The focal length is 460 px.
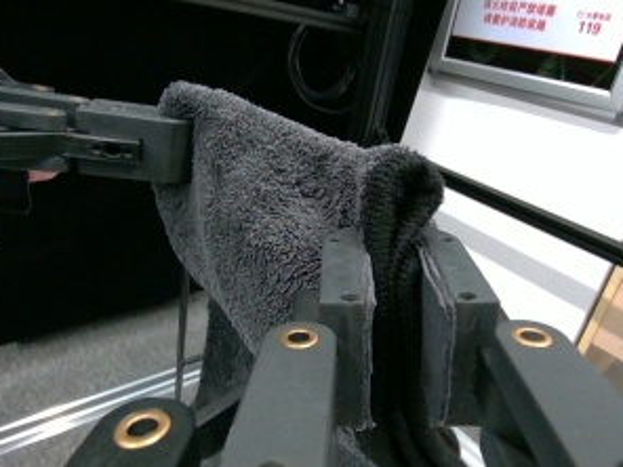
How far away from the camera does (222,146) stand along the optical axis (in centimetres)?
17.0

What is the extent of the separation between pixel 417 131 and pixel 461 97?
196 millimetres

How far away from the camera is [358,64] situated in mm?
1342

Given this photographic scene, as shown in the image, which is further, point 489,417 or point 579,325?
point 579,325

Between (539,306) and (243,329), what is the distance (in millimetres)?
1381

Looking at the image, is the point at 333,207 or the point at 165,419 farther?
the point at 333,207

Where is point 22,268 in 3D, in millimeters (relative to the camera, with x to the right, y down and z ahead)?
(-707, 85, 1173)

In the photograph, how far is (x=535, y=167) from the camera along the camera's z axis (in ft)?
4.124

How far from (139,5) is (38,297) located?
776 mm

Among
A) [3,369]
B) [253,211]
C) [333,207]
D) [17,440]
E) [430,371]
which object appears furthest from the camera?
[3,369]

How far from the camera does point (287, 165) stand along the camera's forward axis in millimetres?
141

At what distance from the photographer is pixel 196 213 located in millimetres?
179

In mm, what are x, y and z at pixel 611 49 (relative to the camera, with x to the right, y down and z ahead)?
(742, -456, 1071)

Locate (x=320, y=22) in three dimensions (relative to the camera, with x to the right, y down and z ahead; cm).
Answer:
(2.7, -55.8, 120.5)

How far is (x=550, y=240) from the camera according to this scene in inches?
50.01

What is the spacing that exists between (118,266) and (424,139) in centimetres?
103.3

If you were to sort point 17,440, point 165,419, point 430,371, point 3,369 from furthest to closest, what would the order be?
1. point 3,369
2. point 17,440
3. point 430,371
4. point 165,419

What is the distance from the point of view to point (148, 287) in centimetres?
143.3

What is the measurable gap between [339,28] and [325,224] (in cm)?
125.8

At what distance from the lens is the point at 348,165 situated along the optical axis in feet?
0.371

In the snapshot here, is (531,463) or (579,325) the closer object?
(531,463)

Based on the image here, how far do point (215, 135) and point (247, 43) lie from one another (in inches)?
45.12

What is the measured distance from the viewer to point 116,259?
131.8cm
